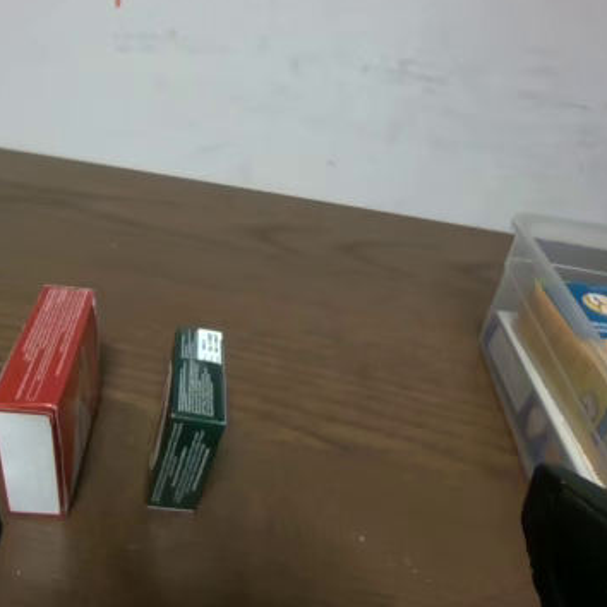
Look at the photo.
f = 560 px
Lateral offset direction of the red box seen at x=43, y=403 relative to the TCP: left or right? Left, that's it.
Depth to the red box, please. The red box sits about 22.2 centimetres away.
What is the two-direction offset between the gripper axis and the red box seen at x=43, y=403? It's 8.1 centimetres to the left and 6.3 centimetres down in the gripper's frame.
